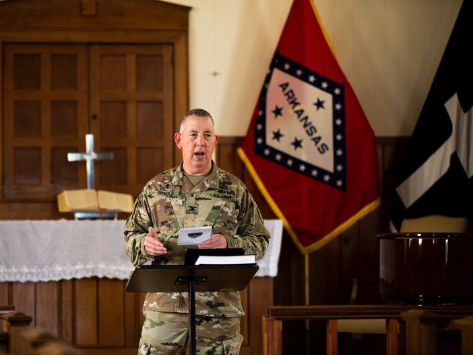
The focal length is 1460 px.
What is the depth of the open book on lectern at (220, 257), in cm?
557.8
